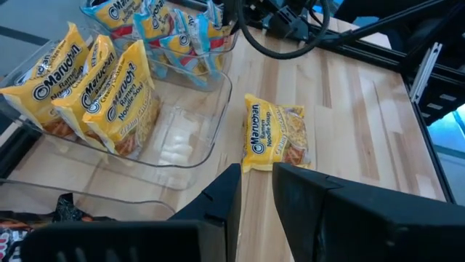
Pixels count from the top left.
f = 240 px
Operator: Tell me if the black noodle packet at pixel x=18, y=223 is further right than the fingers. Reply YES or NO.
Robot: NO
Operator: What is the distance between the camera and the black noodle packet at pixel x=18, y=223 in cm? Roughly is fine.
Robot: Roughly 22 centimeters.
Operator: How far apart are the fingertips and the yellow packet at pixel x=275, y=143 in cm? Roughly is fine.
Robot: I'd put it at 30 centimeters.
Operator: how far in front of the tool tip is the light-blue Maruchan packet at pixel x=154, y=22, along the approach
Report lengths in cm. Roughly is fine.
Robot: About 36 centimeters, forward only.
Operator: How far apart sideways are the gripper tips and the light-blue Maruchan packet at pixel x=154, y=22, and in what direction in cm? Roughly is fine.
Robot: I'd say 15 centimeters to the left.
